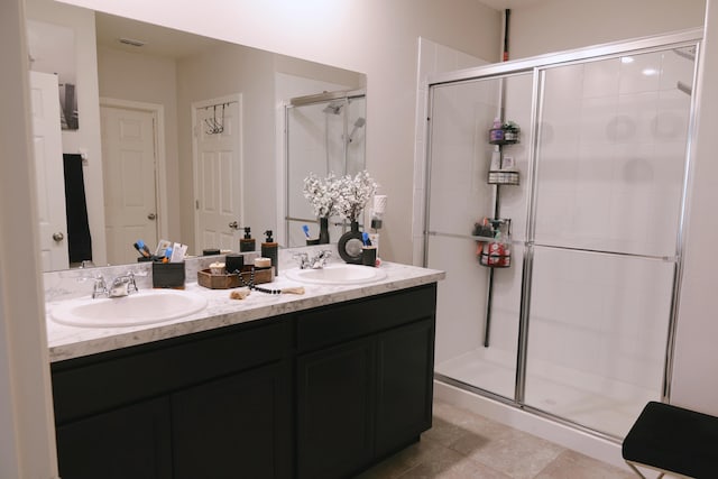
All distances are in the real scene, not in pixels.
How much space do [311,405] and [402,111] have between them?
182cm

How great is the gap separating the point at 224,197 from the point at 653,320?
2.55 meters

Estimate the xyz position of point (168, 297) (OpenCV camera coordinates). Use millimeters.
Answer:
(-694, 213, 1803)

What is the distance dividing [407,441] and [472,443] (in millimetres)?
401

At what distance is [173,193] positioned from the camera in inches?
81.1

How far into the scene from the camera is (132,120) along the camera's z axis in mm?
1916

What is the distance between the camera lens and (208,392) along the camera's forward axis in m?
1.57

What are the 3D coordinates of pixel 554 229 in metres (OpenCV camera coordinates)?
(1.29, -0.07, 3.25)

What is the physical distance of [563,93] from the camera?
10.3 feet

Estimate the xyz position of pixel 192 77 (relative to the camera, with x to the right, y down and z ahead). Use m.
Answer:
(-0.69, -0.67, 2.04)

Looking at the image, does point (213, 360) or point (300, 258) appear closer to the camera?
point (213, 360)

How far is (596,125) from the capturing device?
3.05 metres

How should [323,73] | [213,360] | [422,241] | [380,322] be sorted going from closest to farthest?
[213,360]
[380,322]
[323,73]
[422,241]

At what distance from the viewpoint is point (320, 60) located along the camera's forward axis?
99.3 inches

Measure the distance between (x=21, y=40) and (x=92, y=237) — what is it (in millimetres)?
1547

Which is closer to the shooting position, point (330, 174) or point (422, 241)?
point (330, 174)

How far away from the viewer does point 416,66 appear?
3002 millimetres

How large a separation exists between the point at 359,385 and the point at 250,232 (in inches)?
33.4

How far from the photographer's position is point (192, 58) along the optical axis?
2.03 meters

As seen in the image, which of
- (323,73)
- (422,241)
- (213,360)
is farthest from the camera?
(422,241)

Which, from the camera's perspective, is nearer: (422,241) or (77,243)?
(77,243)

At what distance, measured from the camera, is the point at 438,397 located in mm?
3061

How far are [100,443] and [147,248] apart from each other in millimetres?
822
